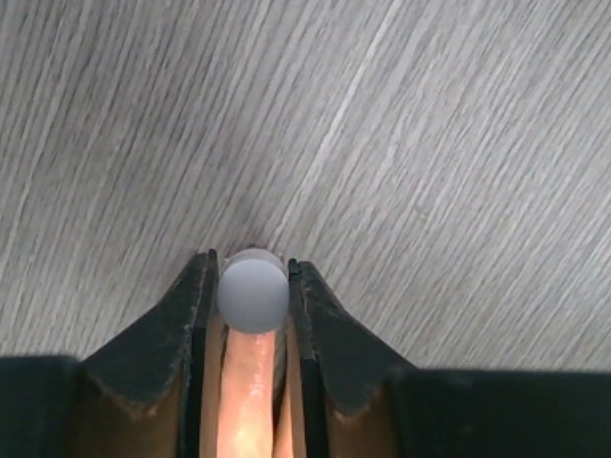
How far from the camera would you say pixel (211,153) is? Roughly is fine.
17cm
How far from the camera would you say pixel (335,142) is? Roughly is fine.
17cm
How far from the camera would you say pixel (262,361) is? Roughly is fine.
18cm
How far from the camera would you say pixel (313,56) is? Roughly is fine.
16cm
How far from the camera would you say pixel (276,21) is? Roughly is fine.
15cm
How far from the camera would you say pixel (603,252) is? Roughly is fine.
20cm
